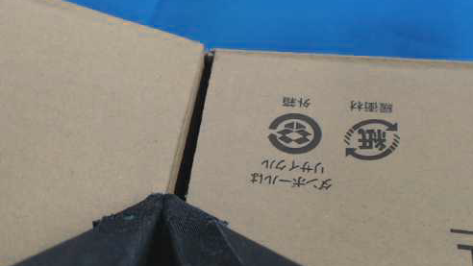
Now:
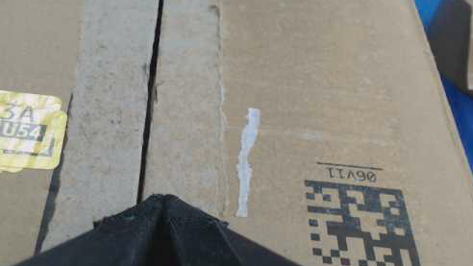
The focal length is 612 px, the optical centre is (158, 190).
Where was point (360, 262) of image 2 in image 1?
out of view
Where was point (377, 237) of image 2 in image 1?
out of view
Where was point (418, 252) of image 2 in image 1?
out of view
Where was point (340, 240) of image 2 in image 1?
out of view
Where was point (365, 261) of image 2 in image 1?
out of view
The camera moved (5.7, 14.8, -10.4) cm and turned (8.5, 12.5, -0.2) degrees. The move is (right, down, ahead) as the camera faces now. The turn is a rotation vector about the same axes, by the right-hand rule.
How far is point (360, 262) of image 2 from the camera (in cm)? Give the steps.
Same point in image 1: out of view, so can't triangulate
Estimated depth ≈ 18.0 cm
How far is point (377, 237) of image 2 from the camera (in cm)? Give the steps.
Same point in image 1: out of view, so can't triangulate
Estimated depth ≈ 18.4 cm
